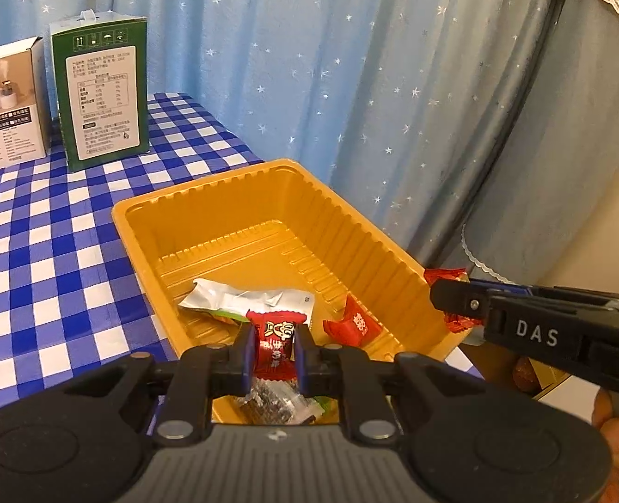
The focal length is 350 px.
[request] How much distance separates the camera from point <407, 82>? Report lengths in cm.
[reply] 83.8 cm.
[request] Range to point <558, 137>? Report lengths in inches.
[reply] 29.4 in.
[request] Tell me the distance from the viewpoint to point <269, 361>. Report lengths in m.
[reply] 0.143 m.
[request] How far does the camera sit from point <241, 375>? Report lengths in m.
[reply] 0.091 m.
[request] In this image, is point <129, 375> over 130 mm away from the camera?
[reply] No.
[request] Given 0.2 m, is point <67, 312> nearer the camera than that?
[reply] No.
